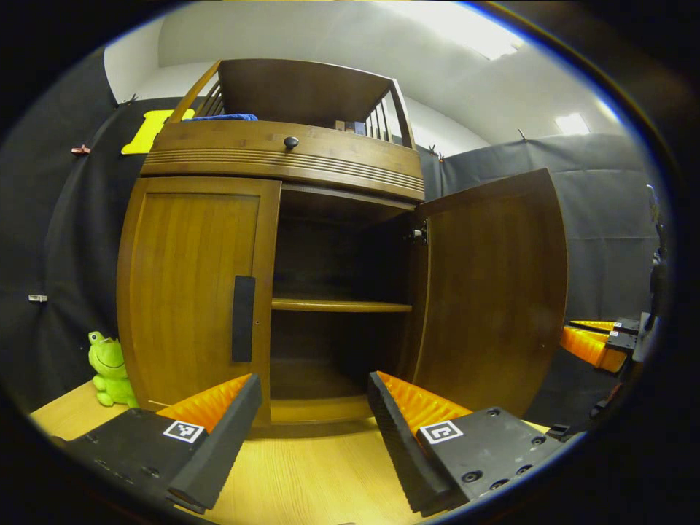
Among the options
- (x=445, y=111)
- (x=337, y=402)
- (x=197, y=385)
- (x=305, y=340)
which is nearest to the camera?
(x=197, y=385)

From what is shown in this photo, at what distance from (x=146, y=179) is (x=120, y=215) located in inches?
22.40

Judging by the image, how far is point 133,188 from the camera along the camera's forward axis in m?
0.263

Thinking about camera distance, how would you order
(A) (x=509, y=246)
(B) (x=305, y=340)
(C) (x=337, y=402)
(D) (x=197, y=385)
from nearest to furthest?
(A) (x=509, y=246)
(D) (x=197, y=385)
(C) (x=337, y=402)
(B) (x=305, y=340)

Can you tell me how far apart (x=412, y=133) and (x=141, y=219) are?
0.627 metres

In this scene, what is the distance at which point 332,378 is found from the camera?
602 millimetres

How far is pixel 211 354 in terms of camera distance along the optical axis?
0.312 metres

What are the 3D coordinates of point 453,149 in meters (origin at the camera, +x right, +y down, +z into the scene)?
(0.920, -1.065, 1.629)

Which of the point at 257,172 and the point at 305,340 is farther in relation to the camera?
the point at 305,340

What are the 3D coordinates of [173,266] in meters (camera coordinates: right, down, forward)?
(-0.282, 0.006, 0.297)

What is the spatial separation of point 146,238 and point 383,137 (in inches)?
29.40

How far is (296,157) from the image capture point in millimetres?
375

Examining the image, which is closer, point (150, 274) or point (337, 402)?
point (150, 274)

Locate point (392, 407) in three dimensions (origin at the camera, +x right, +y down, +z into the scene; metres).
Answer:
(0.025, 0.084, 0.097)

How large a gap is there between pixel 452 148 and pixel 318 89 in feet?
4.801

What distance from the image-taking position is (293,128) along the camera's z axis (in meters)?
0.381

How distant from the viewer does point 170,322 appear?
11.37 inches

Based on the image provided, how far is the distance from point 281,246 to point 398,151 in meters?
0.467

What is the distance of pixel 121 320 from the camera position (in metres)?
0.242

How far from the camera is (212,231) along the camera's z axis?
1.064ft

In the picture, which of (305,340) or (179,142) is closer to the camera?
(179,142)

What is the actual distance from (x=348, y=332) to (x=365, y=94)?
0.969m

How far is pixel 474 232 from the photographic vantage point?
1.038 feet
